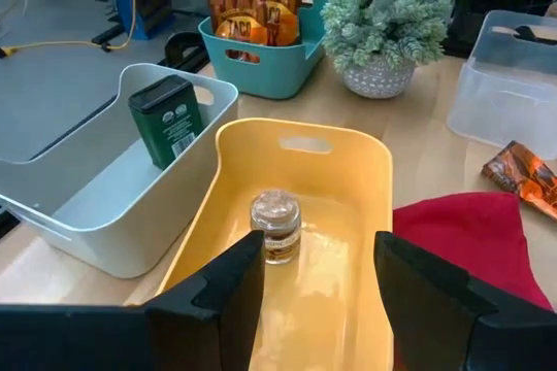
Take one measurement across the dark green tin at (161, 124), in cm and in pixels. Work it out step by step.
Real size ~ 6.1 cm
Endpoints: (140, 134), (198, 108)
Size in pixels = sqrt((198 - 140)**2 + (134 - 108)**2) = 64 px
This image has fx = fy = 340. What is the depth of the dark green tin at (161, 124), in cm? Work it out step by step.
Depth = focal length * real size / size in pixels = 340 * 6.1 / 64 = 32.4 cm
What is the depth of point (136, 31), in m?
2.583
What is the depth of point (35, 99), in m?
2.017
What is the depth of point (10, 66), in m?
2.301
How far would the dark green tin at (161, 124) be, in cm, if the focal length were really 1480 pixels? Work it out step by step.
Depth = focal length * real size / size in pixels = 1480 * 6.1 / 64 = 141.1 cm
